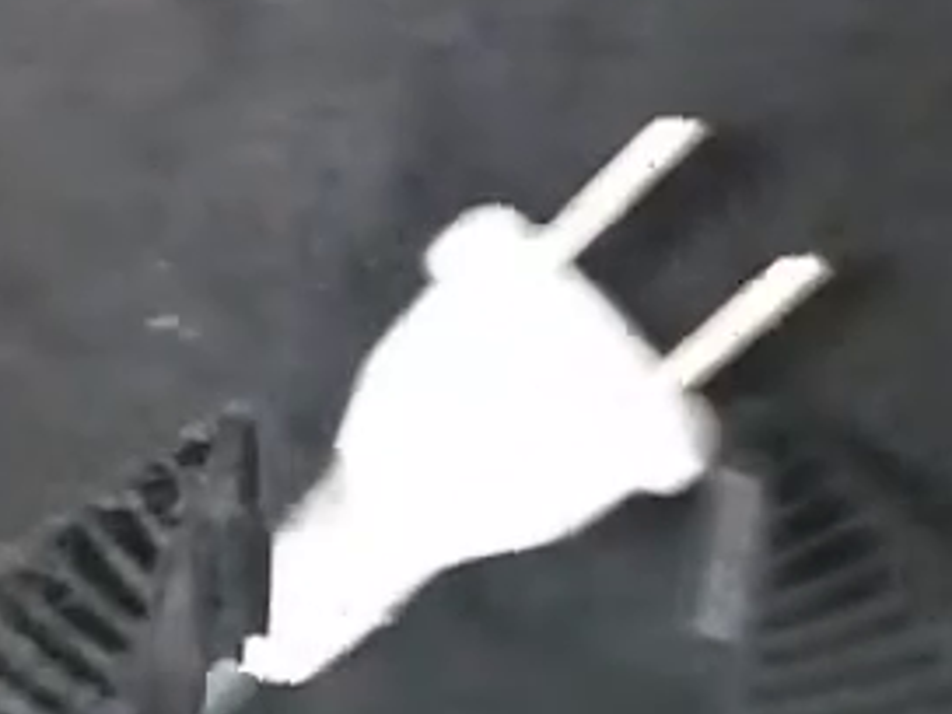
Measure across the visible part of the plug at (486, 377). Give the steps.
Physical size: about 2.4 cm
Endpoints: (424, 252), (565, 534)
Size in pixels = sqrt((565 - 424)^2 + (534 - 252)^2) = 315 px
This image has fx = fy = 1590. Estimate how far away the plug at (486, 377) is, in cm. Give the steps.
Distance from the camera = focal length * physical size / size in pixels = 1590 * 2.4 / 315 = 12.1 cm
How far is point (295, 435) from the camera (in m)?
0.126
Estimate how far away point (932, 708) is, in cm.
9.3
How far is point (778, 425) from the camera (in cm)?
11.5
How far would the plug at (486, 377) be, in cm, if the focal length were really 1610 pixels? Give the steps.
Distance from the camera = focal length * physical size / size in pixels = 1610 * 2.4 / 315 = 12.3 cm
